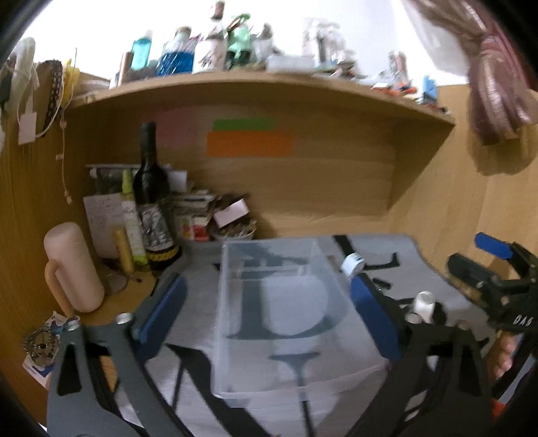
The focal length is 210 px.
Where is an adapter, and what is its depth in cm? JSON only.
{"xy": [352, 263], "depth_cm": 37.4}
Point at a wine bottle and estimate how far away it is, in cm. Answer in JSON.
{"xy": [153, 208], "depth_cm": 30.1}
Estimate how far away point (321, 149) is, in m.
0.489
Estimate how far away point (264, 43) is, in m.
0.294
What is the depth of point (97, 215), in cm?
31.5
